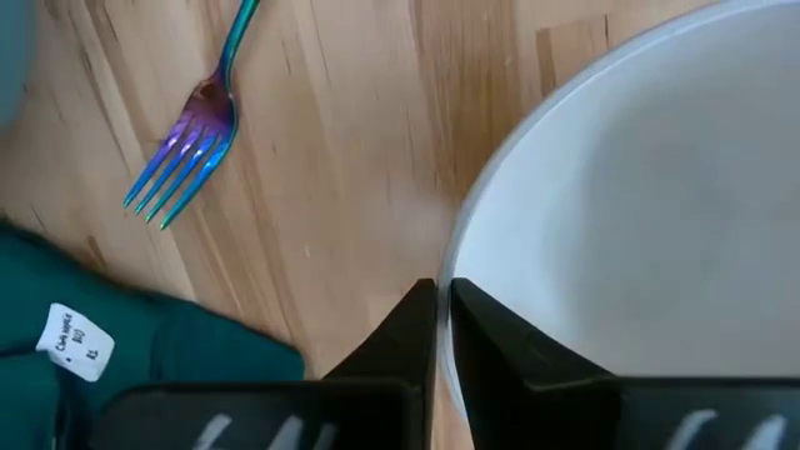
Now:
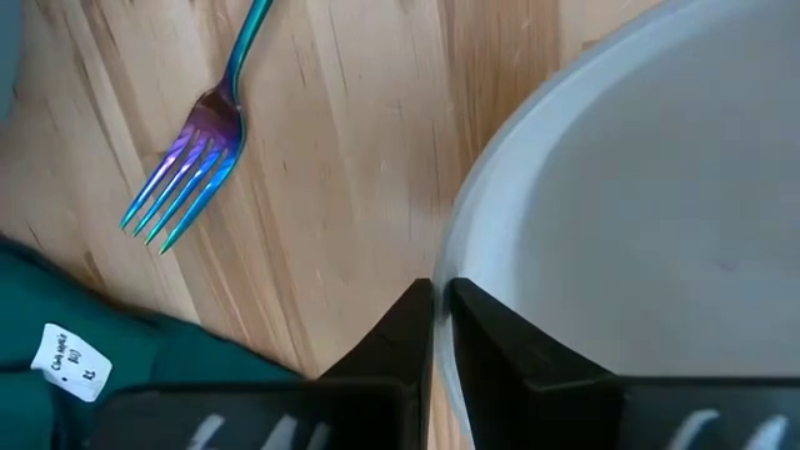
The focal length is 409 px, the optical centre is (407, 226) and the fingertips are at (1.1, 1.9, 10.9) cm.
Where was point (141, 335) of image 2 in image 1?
[142, 313]
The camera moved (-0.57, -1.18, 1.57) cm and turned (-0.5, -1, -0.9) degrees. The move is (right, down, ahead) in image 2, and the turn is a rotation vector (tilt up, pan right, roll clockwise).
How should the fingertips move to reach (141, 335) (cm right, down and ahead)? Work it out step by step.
In image 1: (142, 313)
Lens distortion: small
Corrected for the turn = (142, 313) rotated by (0.5, 1, 0.9) degrees = (151, 304)
Parallax in y = 304 - 335 = -31 px
Pixels from centre = 304 - 226 = 78 px
Depth = (focal length * move down - pixels from centre * move ahead) / parallax = (409 * (-1.18) - 78 * 1.57) / (-31) = (-482.62 - 122.46) / (-31) = -605.08 / (-31) = 19.5 cm
Right of the camera: about -12.9 cm
Down from the camera: about 5.3 cm
From the fingertips = (right, down, depth) - fingertips = (-12.9, 5.3, 19.5) - (1.1, 1.9, 10.9) = (-14.0, 3.4, 8.6) cm
Between the fingers? no
